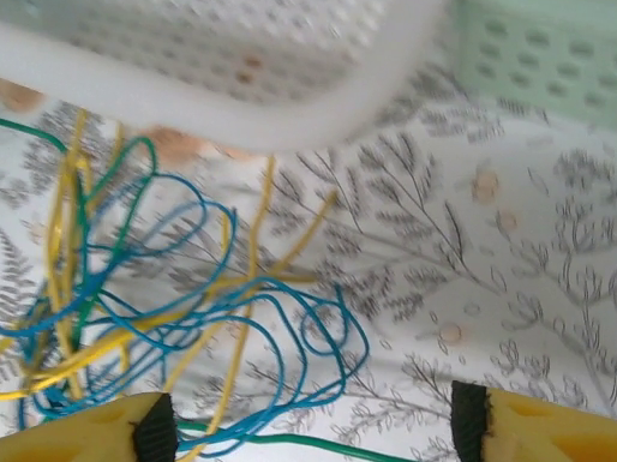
Q1. Is the teal basket at pixel (x=575, y=30) less than 300 mm from where the fingers end?
1. No
2. Yes
A1. 2.

Q2. Say the move that gets the fingers lined up with the white basket at pixel (x=265, y=48).
1. left: 23 mm and down: 56 mm
2. left: 23 mm and up: 56 mm
3. right: 23 mm and up: 56 mm
4. right: 23 mm and down: 56 mm
A2. 2.

Q3. How far must the jaws travel forward to reach the level of the white basket at pixel (x=265, y=48)?
1. 32 mm
2. 59 mm
3. 192 mm
4. 106 mm
A3. 3.

